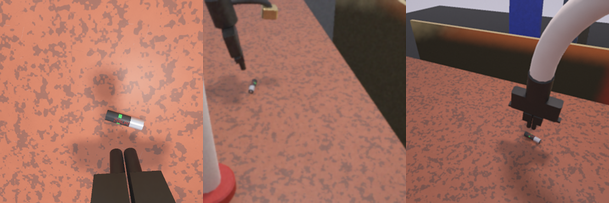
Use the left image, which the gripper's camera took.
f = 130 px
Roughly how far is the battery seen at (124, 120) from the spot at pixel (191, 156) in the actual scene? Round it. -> 11 cm
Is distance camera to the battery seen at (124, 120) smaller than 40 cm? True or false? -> true
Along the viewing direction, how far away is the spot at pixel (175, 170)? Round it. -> 17 cm
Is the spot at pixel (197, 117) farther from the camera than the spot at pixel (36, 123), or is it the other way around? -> the spot at pixel (36, 123)
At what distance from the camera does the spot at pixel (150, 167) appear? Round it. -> 18 cm
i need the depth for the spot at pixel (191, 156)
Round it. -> 17 cm
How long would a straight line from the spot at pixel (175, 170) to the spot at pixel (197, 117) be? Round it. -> 8 cm
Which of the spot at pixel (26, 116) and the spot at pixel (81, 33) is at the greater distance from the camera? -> the spot at pixel (26, 116)
